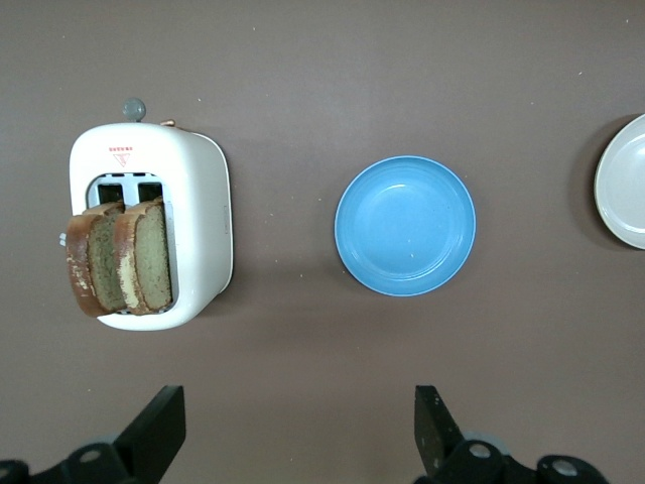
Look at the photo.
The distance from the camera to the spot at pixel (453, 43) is 52.9 centimetres.
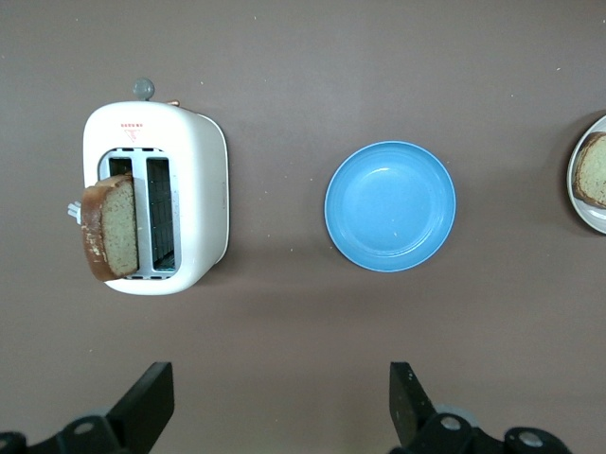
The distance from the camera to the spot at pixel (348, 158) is 53.5 centimetres.
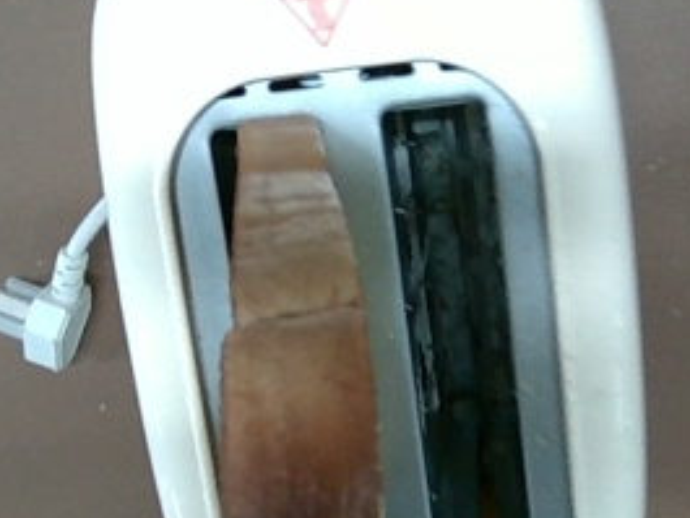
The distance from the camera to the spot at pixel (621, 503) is 25.7 centimetres.
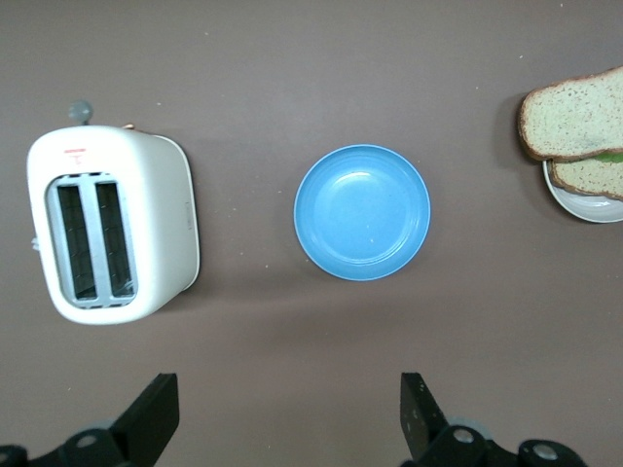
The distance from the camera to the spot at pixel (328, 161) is 54.4 centimetres.
